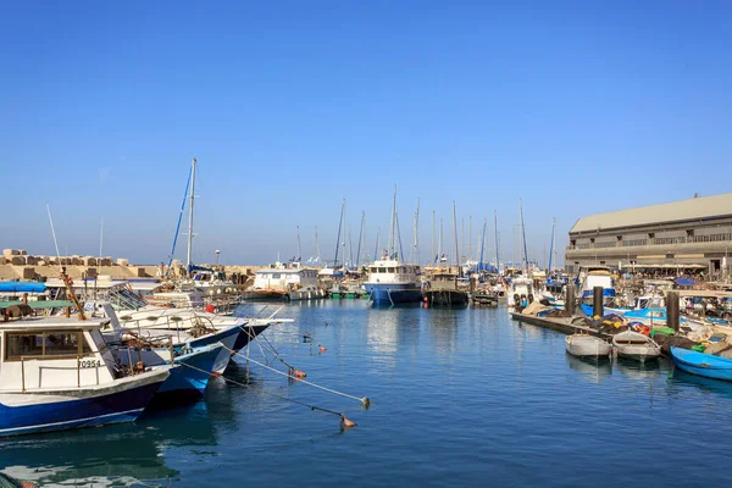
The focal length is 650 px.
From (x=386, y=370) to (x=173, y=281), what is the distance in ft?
105

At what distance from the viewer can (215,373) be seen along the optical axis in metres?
28.6

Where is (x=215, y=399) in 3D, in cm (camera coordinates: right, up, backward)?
(-583, -602, -2528)

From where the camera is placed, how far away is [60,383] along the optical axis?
18922mm

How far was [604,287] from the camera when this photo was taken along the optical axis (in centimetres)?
7012

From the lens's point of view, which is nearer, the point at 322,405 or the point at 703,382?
the point at 322,405

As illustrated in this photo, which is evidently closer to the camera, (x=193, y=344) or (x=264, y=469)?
(x=264, y=469)

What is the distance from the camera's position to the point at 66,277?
21.7 meters

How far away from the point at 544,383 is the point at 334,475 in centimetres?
1547

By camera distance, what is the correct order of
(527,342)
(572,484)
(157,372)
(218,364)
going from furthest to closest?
(527,342) > (218,364) > (157,372) > (572,484)

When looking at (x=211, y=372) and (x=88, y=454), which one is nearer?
(x=88, y=454)

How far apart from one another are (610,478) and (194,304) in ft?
112

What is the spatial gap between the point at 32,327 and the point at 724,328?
114 ft

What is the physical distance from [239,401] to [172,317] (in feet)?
19.2

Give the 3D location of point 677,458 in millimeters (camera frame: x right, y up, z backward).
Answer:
(8735, -6000, -18312)

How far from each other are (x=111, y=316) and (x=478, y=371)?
697 inches

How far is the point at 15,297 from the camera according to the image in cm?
3472

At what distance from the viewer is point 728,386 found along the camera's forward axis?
28.5m

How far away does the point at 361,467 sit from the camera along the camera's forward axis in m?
17.1

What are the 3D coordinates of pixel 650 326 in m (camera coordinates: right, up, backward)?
(18.39, -5.32, -42.19)

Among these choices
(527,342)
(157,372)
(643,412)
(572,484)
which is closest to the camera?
(572,484)

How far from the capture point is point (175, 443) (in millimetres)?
19578

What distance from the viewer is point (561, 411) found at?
23.6 m
